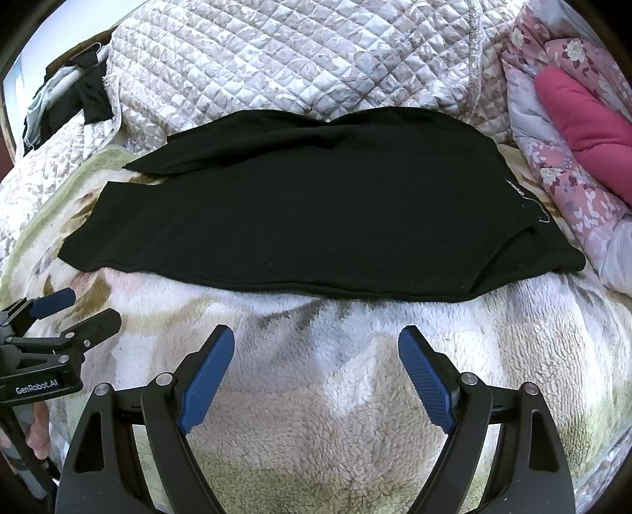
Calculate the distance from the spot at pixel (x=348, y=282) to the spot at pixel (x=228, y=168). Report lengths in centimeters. 22.9 cm
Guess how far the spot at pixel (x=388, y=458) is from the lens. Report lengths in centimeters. 8.6 cm
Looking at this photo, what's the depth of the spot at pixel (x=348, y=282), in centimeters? 14.9 cm
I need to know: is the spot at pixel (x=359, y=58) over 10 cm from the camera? yep
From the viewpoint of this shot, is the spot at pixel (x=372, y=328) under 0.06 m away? nope
